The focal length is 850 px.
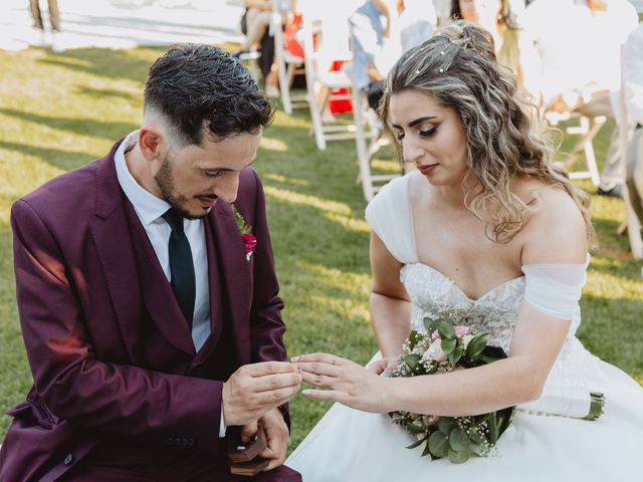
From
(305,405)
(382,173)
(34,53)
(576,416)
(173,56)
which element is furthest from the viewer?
(34,53)

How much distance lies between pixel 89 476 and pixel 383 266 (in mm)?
1184

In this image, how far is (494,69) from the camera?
2.44m

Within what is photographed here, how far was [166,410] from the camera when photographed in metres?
2.29

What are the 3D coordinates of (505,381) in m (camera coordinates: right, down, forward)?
(0.51, 0.39, 2.36)

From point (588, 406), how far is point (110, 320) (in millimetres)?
1450

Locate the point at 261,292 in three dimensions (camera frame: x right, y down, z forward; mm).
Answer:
(-196, 170, 2795)

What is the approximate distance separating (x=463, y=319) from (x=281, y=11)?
317 inches

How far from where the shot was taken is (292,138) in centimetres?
929

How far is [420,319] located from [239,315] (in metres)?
0.65

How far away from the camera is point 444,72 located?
7.77 feet

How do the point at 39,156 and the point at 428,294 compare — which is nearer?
the point at 428,294

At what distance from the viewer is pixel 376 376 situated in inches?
93.2

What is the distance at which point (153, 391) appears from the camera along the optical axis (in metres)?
2.29

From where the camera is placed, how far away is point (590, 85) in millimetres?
6430

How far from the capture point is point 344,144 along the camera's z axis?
9.17 m

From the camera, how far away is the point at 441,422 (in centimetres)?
242

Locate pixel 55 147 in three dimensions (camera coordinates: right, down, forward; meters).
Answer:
(-2.62, -0.92, 8.38)

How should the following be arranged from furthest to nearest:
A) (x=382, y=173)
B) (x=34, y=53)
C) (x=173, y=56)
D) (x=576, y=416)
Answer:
1. (x=34, y=53)
2. (x=382, y=173)
3. (x=576, y=416)
4. (x=173, y=56)

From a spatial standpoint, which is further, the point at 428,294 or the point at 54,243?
the point at 428,294

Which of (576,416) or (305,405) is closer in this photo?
(576,416)

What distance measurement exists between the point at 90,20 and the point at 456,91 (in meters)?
15.3

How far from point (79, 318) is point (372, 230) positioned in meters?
1.09
